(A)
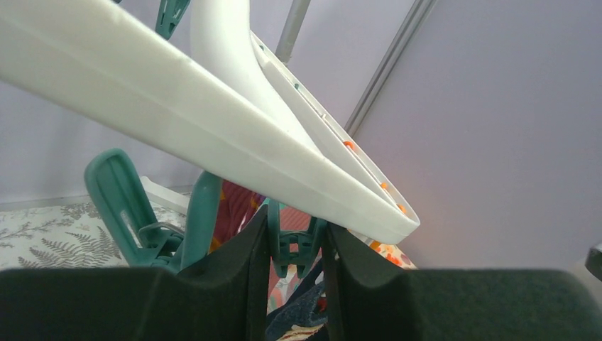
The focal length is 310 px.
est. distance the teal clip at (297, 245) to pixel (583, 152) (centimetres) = 62.4
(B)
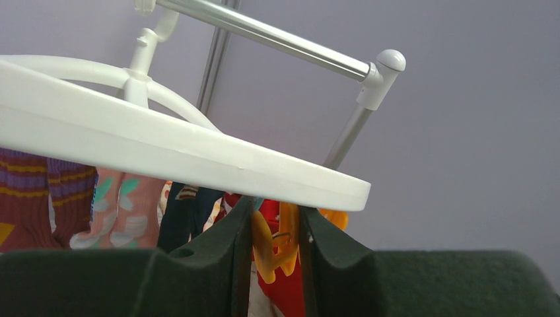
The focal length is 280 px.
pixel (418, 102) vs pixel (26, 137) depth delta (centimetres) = 48.4
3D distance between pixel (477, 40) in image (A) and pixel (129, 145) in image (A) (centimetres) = 71.7
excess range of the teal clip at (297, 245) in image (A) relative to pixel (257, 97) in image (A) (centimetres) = 5.0
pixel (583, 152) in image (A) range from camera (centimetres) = 51.9
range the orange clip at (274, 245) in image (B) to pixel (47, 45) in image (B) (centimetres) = 55.3
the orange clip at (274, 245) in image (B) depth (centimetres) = 13.1
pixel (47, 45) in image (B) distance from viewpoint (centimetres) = 46.1
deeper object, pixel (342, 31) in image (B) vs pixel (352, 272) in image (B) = pixel (342, 31) in image (B)
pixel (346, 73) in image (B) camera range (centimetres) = 29.2
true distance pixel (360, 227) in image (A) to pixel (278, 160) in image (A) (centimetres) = 5.5
